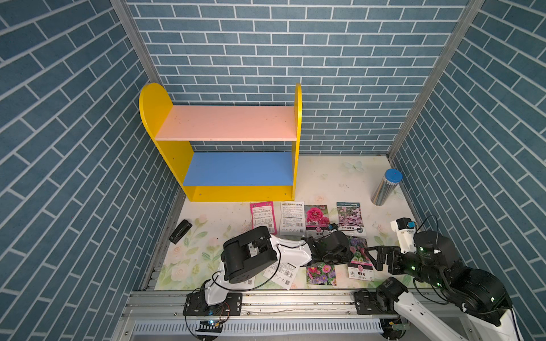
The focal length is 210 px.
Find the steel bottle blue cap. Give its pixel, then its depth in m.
(387, 184), 0.901 m
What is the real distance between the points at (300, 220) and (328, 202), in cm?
17.6
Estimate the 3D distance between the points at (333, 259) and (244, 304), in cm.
36.5
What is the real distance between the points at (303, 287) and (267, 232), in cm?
40.6
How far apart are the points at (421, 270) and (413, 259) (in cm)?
3.3
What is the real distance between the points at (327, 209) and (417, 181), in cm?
47.5
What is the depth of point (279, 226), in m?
0.94
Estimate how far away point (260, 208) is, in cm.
99.8
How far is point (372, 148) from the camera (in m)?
1.25
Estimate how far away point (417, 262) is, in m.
0.51
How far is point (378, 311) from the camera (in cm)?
73.6
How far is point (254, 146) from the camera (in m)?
1.24
